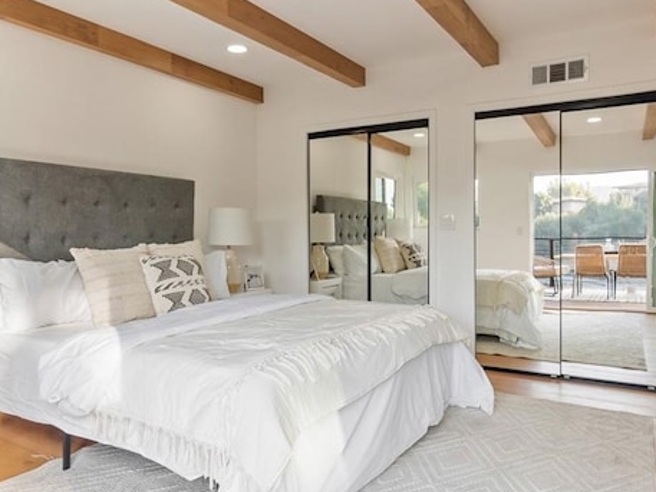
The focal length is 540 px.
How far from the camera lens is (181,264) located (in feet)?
10.5

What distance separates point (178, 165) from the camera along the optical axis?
4.38 metres

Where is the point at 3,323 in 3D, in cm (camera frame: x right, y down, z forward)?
(-168, 40, 269)

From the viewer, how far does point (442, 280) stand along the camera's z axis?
445 cm

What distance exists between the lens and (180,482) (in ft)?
7.32

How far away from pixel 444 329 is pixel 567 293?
1626 mm

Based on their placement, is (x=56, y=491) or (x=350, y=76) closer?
(x=56, y=491)

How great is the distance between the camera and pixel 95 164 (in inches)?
144

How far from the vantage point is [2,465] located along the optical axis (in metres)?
2.39

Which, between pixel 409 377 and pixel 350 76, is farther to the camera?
pixel 350 76

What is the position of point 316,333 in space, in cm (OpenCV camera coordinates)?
(-5, 39, 237)

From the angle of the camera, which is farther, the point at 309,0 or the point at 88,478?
the point at 309,0

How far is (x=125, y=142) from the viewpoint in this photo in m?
3.88

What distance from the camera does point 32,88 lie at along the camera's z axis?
3261mm

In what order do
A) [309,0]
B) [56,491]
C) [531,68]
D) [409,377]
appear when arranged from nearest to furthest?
[56,491], [409,377], [309,0], [531,68]

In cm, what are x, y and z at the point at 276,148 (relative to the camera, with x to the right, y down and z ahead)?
(-51, -95, 521)

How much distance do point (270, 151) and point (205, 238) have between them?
117 cm

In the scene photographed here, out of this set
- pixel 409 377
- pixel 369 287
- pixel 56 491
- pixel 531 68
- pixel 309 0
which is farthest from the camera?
pixel 369 287

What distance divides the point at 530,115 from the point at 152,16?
2795 mm

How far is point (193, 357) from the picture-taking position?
6.45 ft

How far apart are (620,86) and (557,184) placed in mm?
766

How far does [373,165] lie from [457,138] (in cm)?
77

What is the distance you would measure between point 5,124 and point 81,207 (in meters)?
0.65
